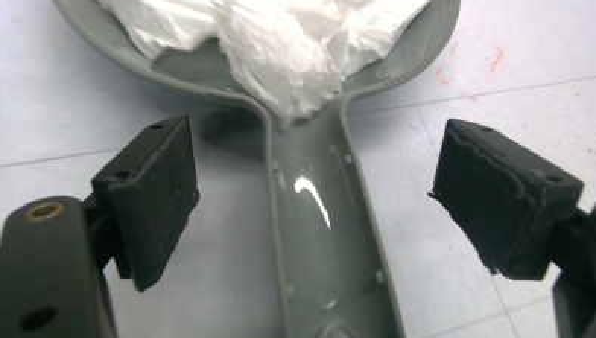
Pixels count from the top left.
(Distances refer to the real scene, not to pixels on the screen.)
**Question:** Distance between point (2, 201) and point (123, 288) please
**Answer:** 5.2 cm

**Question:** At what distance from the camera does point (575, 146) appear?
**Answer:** 15.6 cm

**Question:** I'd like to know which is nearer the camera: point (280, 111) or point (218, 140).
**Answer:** Point (280, 111)

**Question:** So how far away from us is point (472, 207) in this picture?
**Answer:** 8.7 cm

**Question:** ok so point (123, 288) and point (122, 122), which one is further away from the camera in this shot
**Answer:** Point (122, 122)

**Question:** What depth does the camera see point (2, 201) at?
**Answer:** 11.0 cm

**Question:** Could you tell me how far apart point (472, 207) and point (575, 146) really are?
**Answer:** 11.3 cm

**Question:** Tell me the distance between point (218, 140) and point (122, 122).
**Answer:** 3.8 cm

